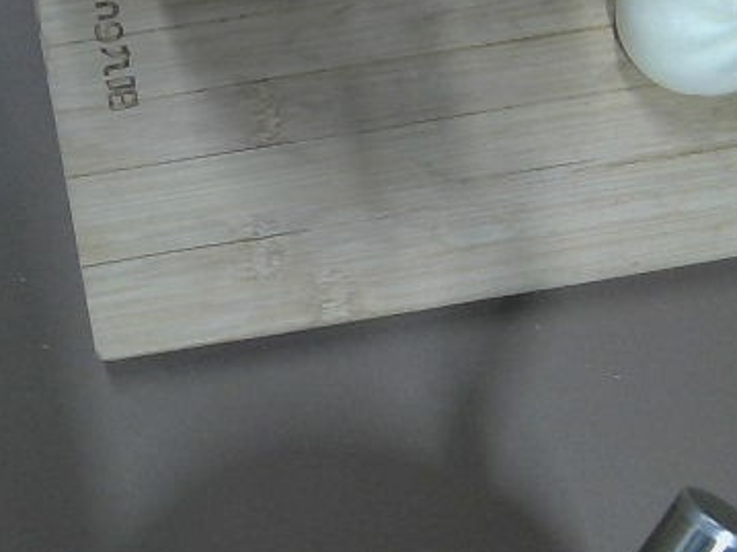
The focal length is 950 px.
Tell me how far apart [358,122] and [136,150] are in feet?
0.251

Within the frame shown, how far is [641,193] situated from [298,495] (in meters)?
0.162

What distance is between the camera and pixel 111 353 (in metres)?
0.320

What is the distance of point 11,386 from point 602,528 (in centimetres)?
22.3

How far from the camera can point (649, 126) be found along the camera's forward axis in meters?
0.342

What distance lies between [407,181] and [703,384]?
135mm

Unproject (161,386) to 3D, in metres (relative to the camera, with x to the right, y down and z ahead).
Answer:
(-0.075, 0.040, 0.337)

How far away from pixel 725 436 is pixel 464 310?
107 mm

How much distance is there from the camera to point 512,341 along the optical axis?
13.94 inches

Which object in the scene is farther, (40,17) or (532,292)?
(532,292)

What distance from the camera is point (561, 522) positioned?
1.178 feet

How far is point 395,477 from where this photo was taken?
350 millimetres

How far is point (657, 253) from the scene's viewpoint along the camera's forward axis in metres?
0.345

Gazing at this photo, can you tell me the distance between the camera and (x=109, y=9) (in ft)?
1.033

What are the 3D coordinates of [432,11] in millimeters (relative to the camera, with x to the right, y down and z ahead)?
(21, -91, 330)

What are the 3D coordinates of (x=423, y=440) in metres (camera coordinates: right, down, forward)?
(0.020, 0.060, 0.351)

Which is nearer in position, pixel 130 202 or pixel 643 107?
pixel 130 202

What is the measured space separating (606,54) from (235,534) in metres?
0.215

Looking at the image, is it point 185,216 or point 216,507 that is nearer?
point 185,216

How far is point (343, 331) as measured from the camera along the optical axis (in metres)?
0.345

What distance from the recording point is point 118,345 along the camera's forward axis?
1.049 feet
